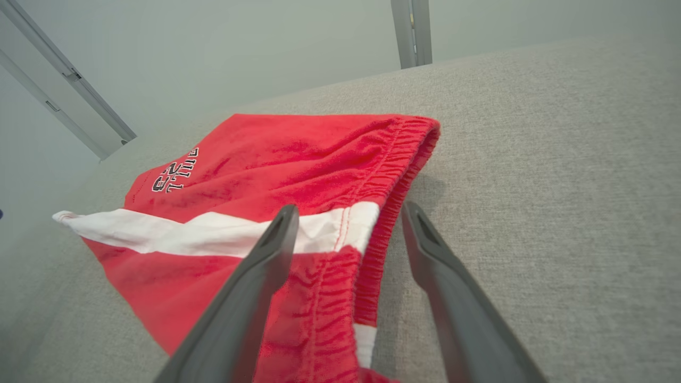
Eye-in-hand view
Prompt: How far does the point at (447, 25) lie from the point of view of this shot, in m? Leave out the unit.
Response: 0.554

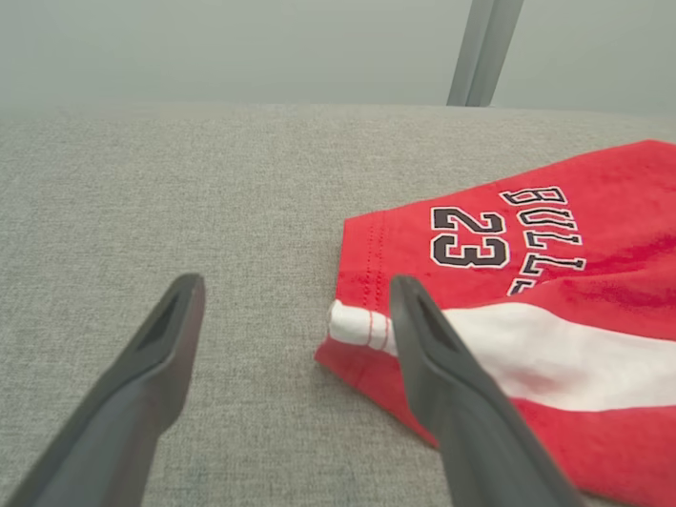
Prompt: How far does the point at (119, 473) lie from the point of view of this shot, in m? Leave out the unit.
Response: 0.063

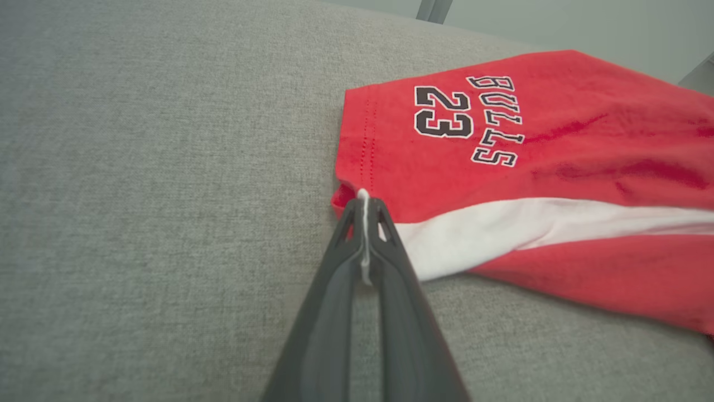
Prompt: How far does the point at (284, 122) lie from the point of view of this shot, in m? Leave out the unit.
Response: 0.150

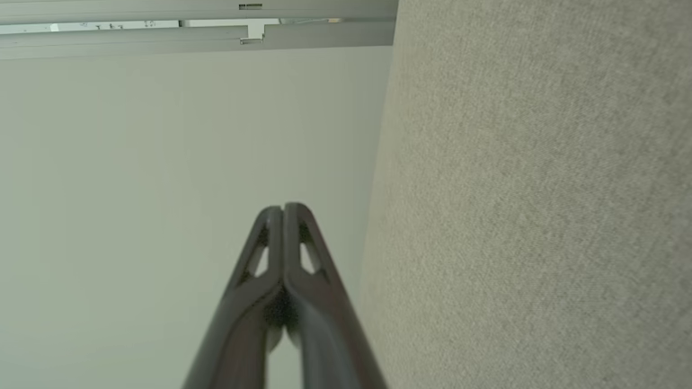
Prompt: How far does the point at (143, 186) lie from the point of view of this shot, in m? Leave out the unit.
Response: 0.752

